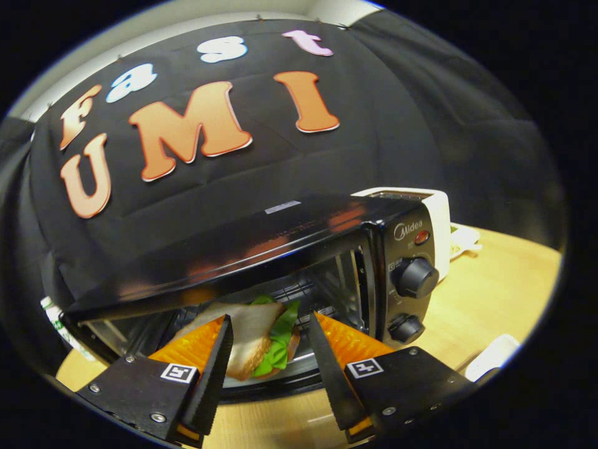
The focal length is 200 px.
Is pixel (177, 234) nearer than 10 inches to the camera or not? Answer: nope
closer one? pixel (402, 176) / pixel (111, 186) Answer: pixel (111, 186)
how far away is pixel (289, 173) from pixel (119, 210) Answer: about 20.3 inches
is the camera less than 12 inches away from pixel (119, 210) Answer: nope
Does pixel (267, 116) sit beyond the 42 inches mark from the camera? Answer: nope
